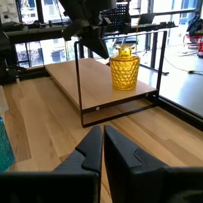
**Question:** Camera distance of the amber vase at <125, 67> (mm)?
**Answer:** around 440mm

**Question:** camera to pixel <40, 75> distance pls
Answer in mm.
**Answer:** around 721mm

**Question:** From where this photo was taken, how far away is pixel <127, 21> (mm)?
**Answer:** around 2503mm

**Question:** Estimate, in the real 3D scene, the distance from the amber vase at <125, 67> to pixel <171, 18>. Answer in mm.
**Answer:** around 4890mm

